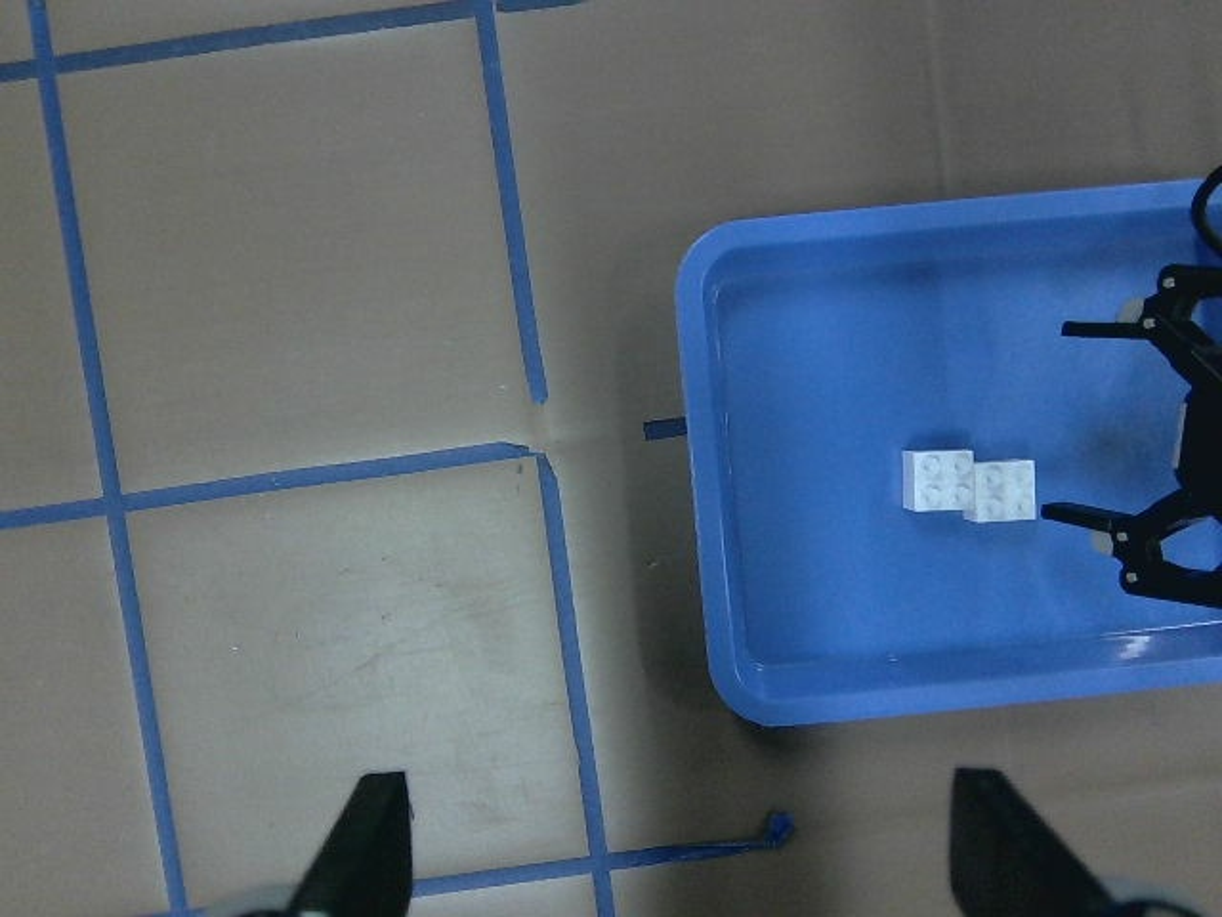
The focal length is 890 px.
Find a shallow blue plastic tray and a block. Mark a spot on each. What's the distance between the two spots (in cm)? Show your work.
Shallow blue plastic tray: pixel (850, 339), depth ~ 48.9 cm
Block: pixel (940, 482), depth ~ 47.4 cm
Gap across the image ~ 9.0 cm
Depth gap = 48.9 - 47.4 = 1.5 cm
Distance = sqrt(gap across the image**2 + depth gap**2) = sqrt(9.0**2 + 1.5**2) = 9.1 cm
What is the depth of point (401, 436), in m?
0.490
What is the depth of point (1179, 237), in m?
0.486
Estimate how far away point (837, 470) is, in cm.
49.2
